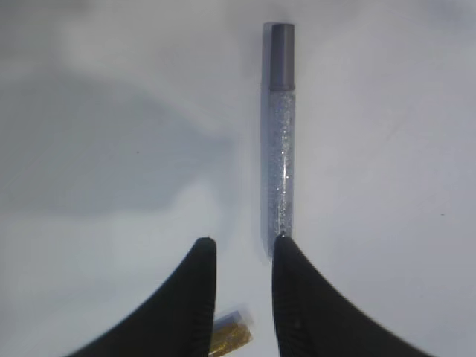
Viewed through the wrist-mounted camera, the silver glitter glue tube @ (280, 135) is displaced vertically from the gripper's boresight by 1.9 cm up.
Horizontally, the silver glitter glue tube @ (280, 135) is offset from the gripper to the right.
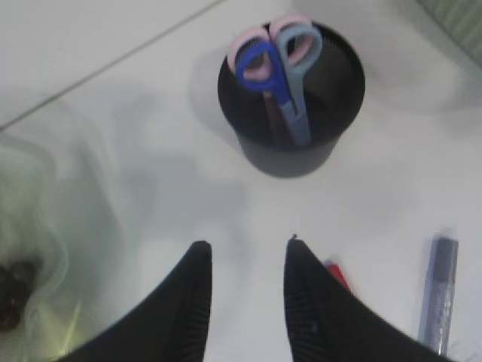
Viewed through the wrist-mounted camera, the silver glitter glue pen @ (442, 289) is displaced vertically from the gripper's boresight by 10.2 cm down.
Horizontally, the silver glitter glue pen @ (442, 289) is offset from the gripper to the right.
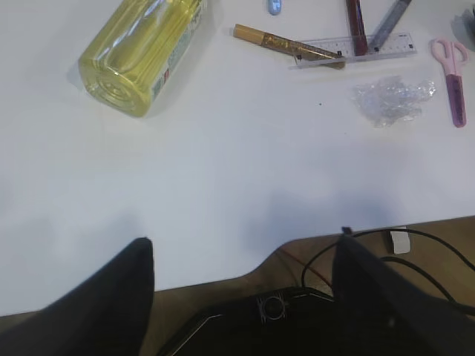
Viewed through the wrist-mounted camera, the yellow-liquid plastic bottle @ (129, 61) is displaced vertically from the gripper's boresight by 4.6 cm up.
Horizontally, the yellow-liquid plastic bottle @ (129, 61) is offset from the gripper to the left.
